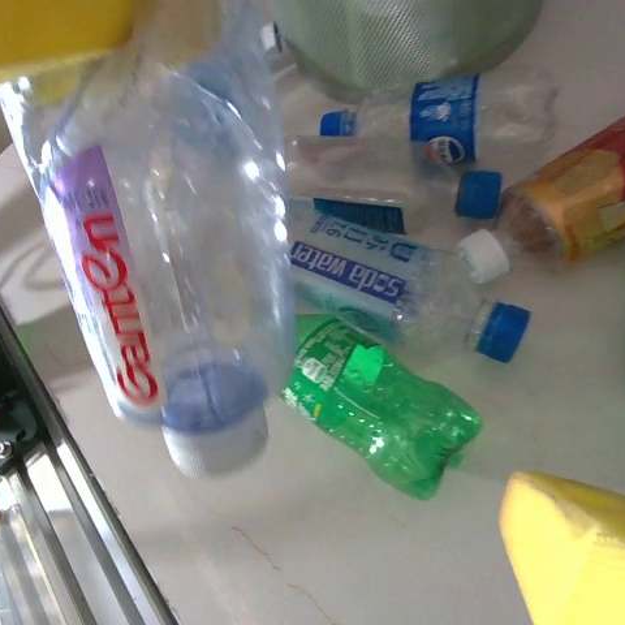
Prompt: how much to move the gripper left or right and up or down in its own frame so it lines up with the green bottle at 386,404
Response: You'd move 74 mm right and 92 mm down.

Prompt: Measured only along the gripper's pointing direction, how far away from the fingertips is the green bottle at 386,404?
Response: About 150 mm.

